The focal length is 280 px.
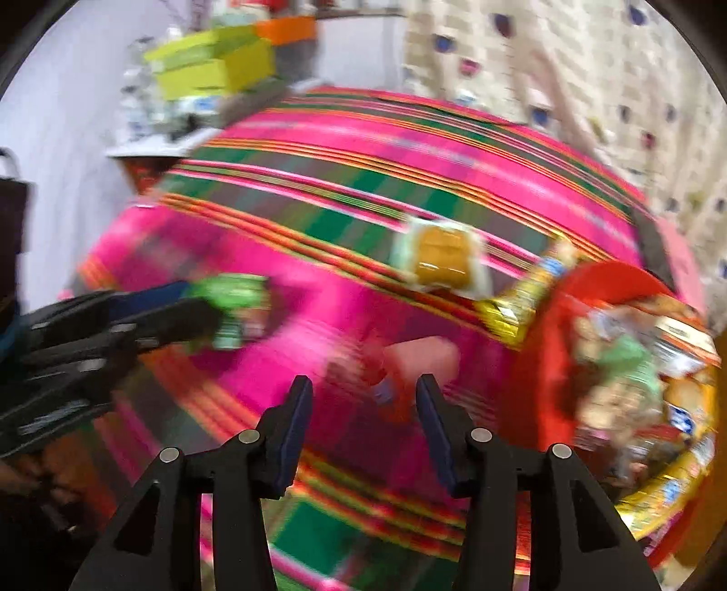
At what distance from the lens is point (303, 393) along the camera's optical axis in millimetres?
103

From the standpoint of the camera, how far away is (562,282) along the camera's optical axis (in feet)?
0.41

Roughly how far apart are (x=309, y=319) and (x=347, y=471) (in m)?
0.10

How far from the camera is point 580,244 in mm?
215

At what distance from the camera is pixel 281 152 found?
303 mm

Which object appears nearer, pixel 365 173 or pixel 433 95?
pixel 365 173

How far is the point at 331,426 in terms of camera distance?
143 mm

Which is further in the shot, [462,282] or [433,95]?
[433,95]

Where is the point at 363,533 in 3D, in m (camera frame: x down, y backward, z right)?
(0.116, -0.111, 0.000)

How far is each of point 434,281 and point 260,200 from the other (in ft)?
0.61

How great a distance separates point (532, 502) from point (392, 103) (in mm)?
557

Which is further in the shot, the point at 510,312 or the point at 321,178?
the point at 321,178

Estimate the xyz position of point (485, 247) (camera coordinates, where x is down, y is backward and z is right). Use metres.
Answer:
(-0.050, -0.209, 0.099)

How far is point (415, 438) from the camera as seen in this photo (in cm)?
13.8

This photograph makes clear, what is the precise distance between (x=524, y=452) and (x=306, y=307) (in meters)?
0.15

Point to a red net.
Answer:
(409, 368)

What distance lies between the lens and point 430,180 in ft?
0.85

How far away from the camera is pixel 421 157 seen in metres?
0.29
